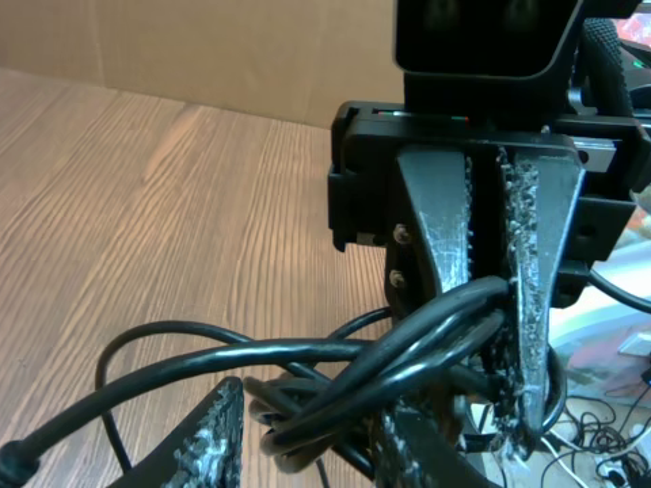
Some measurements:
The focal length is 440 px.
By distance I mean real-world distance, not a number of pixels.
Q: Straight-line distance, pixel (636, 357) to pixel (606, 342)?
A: roughly 0.139 metres
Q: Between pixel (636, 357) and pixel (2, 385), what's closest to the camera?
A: pixel (2, 385)
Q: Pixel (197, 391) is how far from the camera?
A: roughly 0.435 metres
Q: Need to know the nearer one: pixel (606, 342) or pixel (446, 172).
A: pixel (446, 172)
